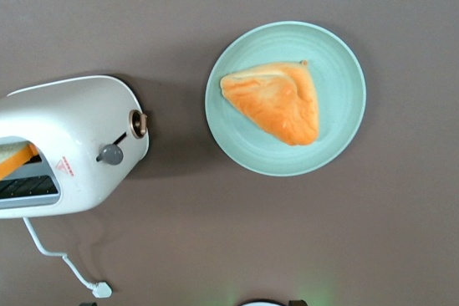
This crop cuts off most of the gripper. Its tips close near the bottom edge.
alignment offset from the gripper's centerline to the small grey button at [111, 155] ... 10.5 centimeters to the left, 6.3 centimeters up.
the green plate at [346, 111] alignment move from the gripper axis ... 17.5 centimeters to the right, 11.7 centimeters up.
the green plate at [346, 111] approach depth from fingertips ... 27.4 centimeters.
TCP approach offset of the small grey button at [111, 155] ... 20.1 centimeters.
